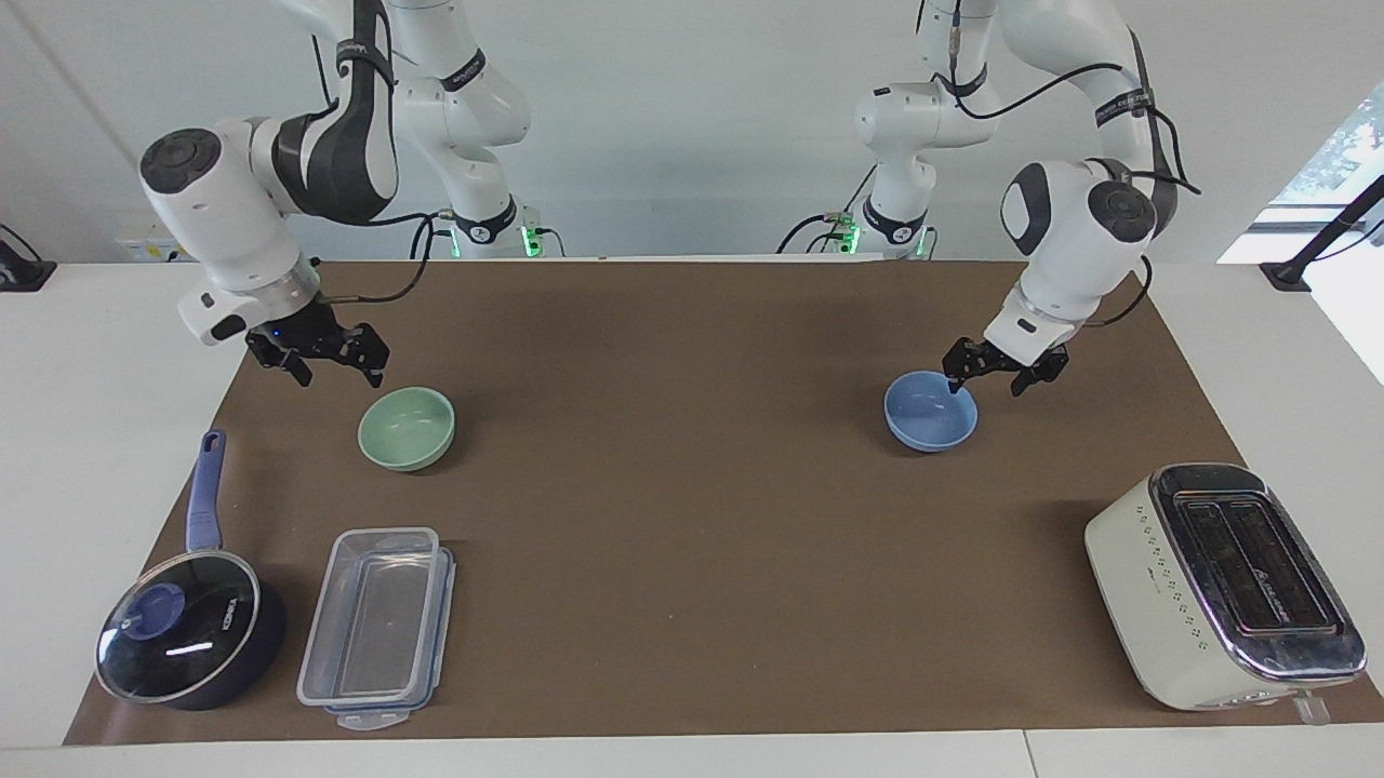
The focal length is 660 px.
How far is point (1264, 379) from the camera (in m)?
1.126
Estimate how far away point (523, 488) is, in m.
0.967
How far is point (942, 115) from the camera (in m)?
1.113
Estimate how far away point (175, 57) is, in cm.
150.3
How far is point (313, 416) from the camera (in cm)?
103.3
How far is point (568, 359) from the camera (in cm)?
110.6
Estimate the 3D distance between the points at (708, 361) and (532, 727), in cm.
59.5
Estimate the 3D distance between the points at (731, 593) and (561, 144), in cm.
131.2
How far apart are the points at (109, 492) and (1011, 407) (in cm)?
135.8
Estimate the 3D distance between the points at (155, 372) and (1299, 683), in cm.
157.7
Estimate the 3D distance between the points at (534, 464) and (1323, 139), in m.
2.271
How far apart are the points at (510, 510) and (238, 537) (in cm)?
37.0
